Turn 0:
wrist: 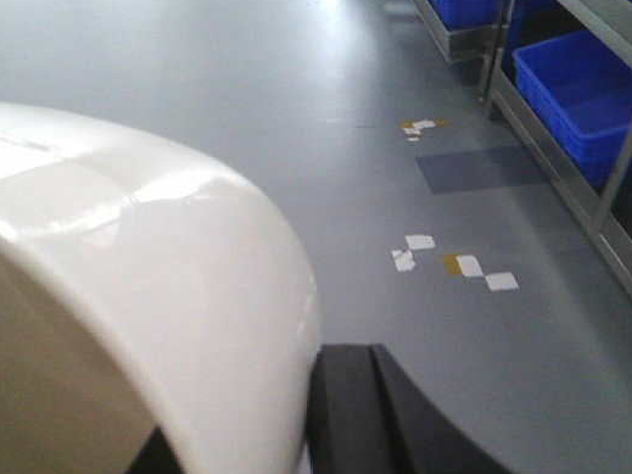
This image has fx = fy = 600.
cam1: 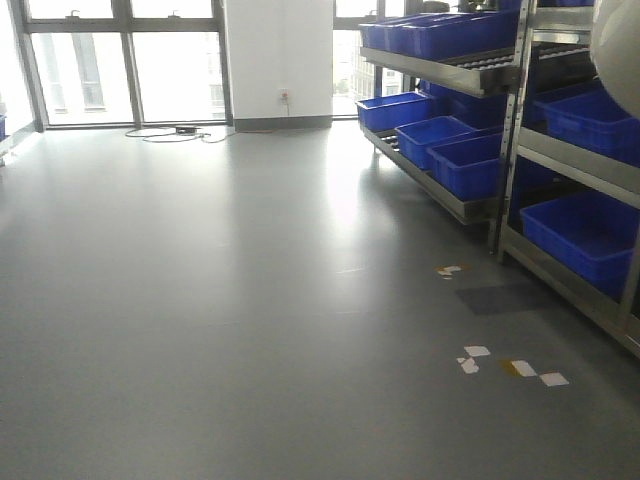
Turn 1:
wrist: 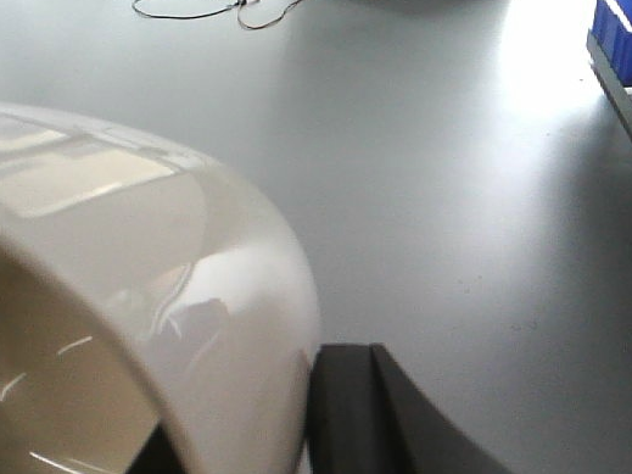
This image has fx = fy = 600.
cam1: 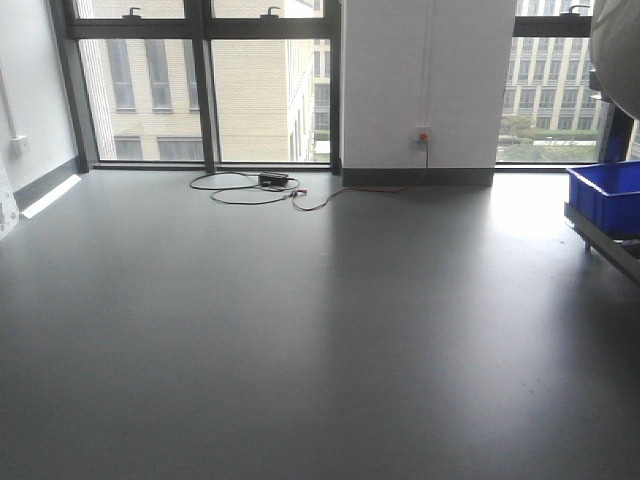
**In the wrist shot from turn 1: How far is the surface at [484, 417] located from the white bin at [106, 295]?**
about 1.12 m

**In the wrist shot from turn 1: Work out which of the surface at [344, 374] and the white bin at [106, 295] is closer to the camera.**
the white bin at [106, 295]

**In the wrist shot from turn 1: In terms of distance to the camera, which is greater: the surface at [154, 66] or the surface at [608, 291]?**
the surface at [154, 66]

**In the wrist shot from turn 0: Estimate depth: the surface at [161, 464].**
about 0.08 m

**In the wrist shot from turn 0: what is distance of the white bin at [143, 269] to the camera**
about 0.09 m

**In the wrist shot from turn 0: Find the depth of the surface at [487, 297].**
about 1.41 m

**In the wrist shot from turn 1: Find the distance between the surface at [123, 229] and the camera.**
about 0.09 m

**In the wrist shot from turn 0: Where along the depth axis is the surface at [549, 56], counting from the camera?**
about 1.62 m

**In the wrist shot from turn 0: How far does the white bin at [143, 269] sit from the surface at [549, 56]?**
about 1.73 m

